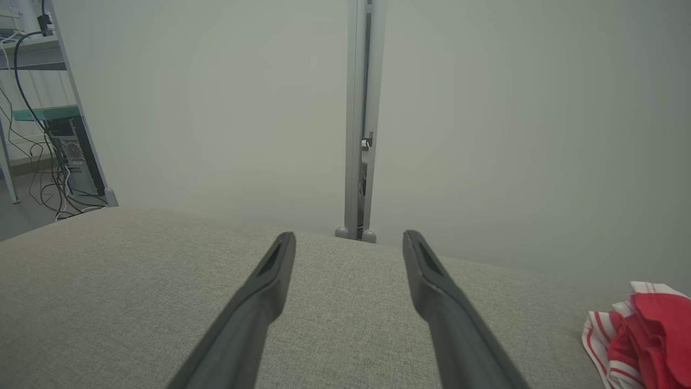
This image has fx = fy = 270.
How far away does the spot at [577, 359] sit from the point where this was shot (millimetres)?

Estimated at 228 millimetres.

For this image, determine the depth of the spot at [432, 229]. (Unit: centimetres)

Maybe 67.7 centimetres.

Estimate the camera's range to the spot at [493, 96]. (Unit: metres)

The camera is 0.526 metres from the spot at [493, 96].

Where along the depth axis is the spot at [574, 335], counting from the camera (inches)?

About 10.0 inches from the camera.

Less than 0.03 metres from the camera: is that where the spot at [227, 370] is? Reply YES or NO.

NO.

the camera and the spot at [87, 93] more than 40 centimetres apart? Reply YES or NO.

YES.

